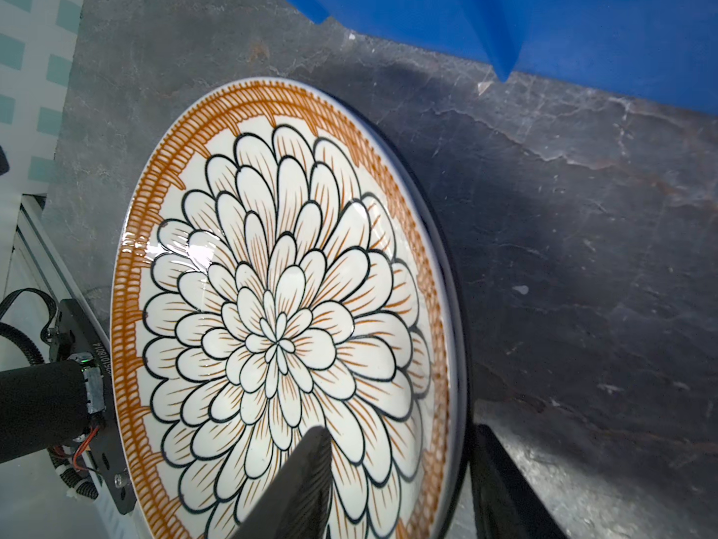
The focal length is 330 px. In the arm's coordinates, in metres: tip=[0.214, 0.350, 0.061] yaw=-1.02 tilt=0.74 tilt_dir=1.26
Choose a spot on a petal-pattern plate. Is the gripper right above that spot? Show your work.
Petal-pattern plate: pixel (287, 321)
Spot straight below the gripper: (396, 450)
Error right in the picture: about -0.079 m
Error up in the picture: about 0.028 m
Picture right, in the arm's axes = (cos(yaw), sin(yaw)) = (cos(-1.02), sin(-1.02)) = (0.523, -0.852)
Picture up, in the arm's axes = (-sin(yaw), cos(yaw)) = (0.852, 0.523)
Move = error right * picture right + error up * picture up = -0.079 * (0.523, -0.852) + 0.028 * (0.852, 0.523) = (-0.017, 0.082) m
Target = tip + move = (0.214, 0.350) + (-0.017, 0.082) = (0.197, 0.432) m
Length of the move = sqrt((-0.017)^2 + 0.082^2) = 0.084 m
Lined up (within 0.02 m)? 0.084 >= 0.02, so no
